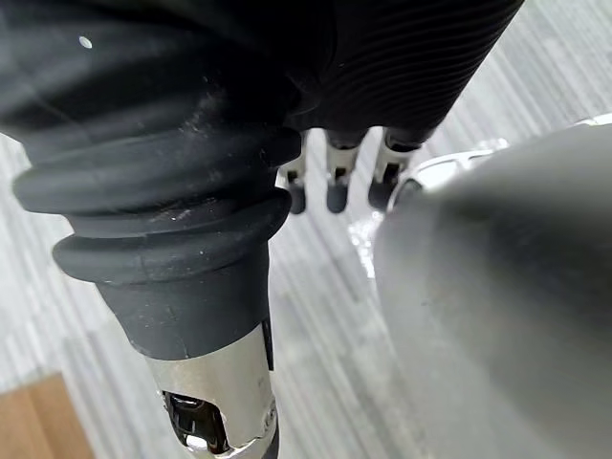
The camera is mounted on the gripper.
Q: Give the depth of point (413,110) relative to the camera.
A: ~9cm
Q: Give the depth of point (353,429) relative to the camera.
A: ~61cm
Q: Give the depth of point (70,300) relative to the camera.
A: ~84cm
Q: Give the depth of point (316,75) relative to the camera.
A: ~7cm
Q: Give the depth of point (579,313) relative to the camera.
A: ~12cm
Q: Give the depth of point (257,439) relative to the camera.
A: ~9cm
